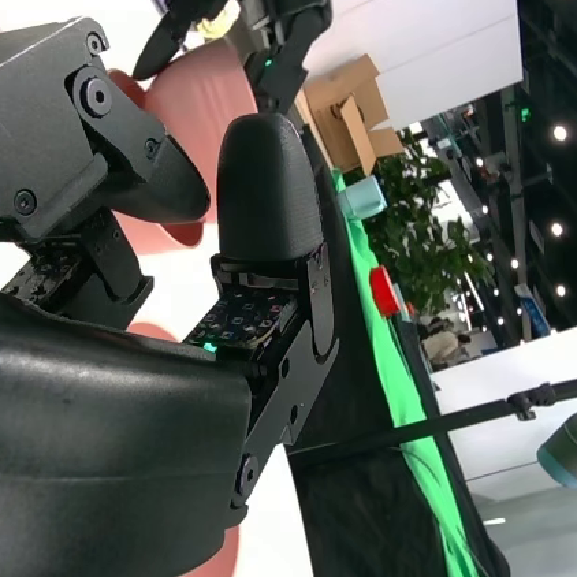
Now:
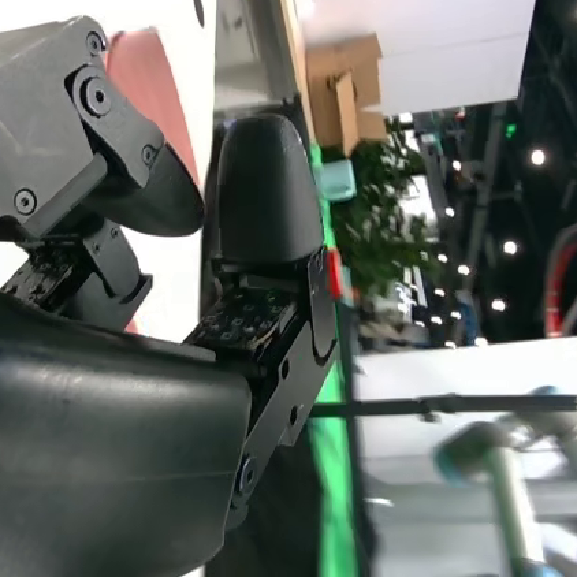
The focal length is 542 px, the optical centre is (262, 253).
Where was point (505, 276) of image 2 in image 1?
[559, 260]
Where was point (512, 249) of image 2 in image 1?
[558, 231]
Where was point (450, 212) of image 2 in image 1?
[485, 209]
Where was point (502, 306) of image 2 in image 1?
[564, 292]
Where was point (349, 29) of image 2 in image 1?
[340, 56]
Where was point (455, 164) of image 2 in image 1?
[478, 161]
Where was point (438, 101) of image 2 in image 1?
[443, 103]
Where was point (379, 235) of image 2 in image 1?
[420, 248]
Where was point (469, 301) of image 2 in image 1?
[528, 294]
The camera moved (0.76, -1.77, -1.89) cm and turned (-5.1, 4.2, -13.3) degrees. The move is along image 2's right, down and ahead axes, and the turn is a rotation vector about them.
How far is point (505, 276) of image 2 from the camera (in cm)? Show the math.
Match in image 1: (559, 260)
Lens distortion: small
Corrected for the turn = (559, 260) rotated by (5.1, -4.2, 13.3) degrees = (505, 274)
Parallax in y = 274 - 276 = -2 px, too small to triangulate
Depth by eye: about 469.5 cm
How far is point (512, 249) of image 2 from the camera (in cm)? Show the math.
Match in image 1: (558, 231)
Lens distortion: small
Corrected for the turn = (558, 231) rotated by (5.1, -4.2, 13.3) degrees = (512, 247)
Parallax in y = 247 - 249 = -2 px, too small to triangulate
Depth by eye: about 470.4 cm
